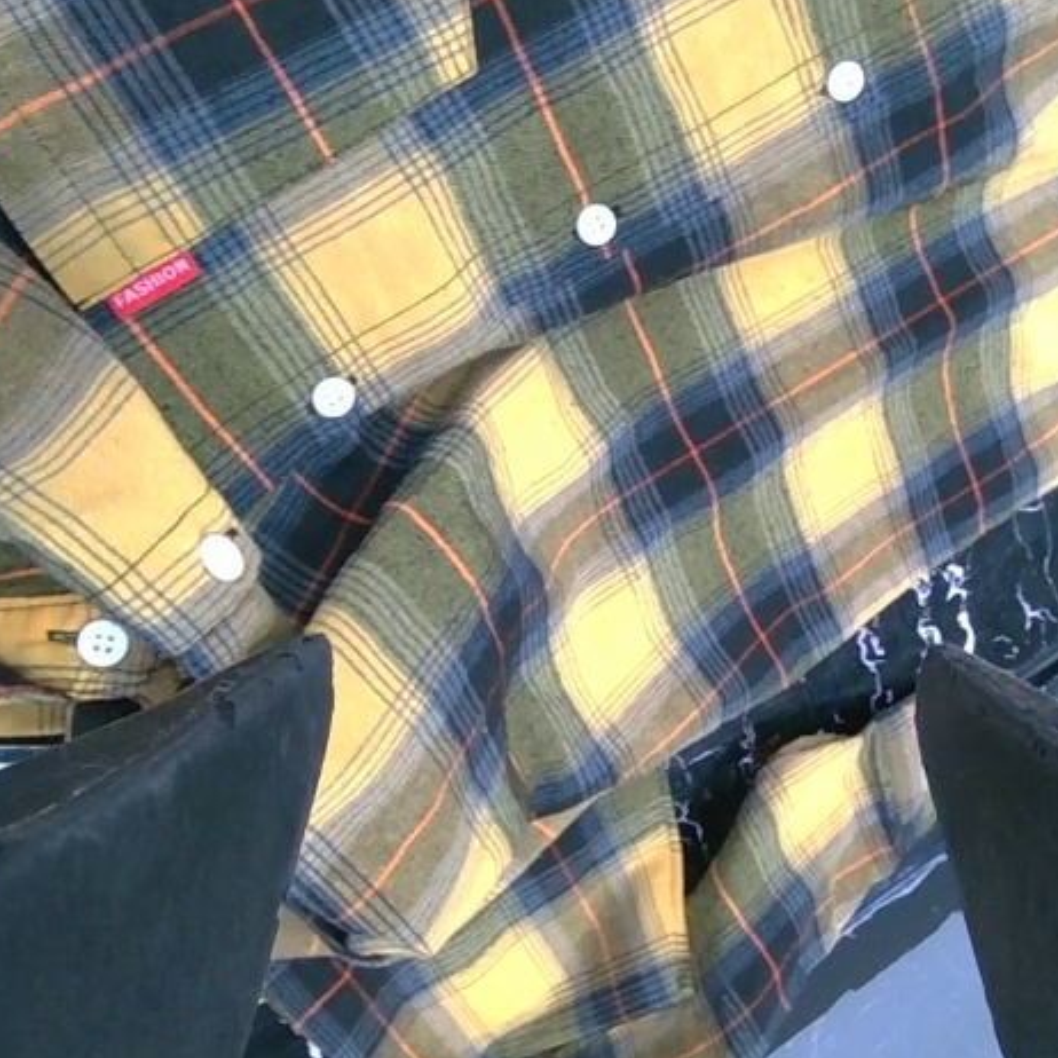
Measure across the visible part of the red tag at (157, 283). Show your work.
True size ~ 2.5 cm
Edge pixels: (113, 308), (197, 261)
Size in the image = sqrt((197 - 113)**2 + (308 - 261)**2) = 96 px
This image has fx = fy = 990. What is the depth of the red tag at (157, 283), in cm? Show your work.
Distance = focal length * true size / size in the image = 990 * 2.5 / 96 = 25.8 cm
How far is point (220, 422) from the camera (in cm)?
28.2
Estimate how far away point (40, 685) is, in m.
0.251
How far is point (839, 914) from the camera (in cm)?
48.6
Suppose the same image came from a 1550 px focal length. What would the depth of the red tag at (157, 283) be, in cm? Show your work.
Distance = focal length * true size / size in the image = 1550 * 2.5 / 96 = 40.4 cm
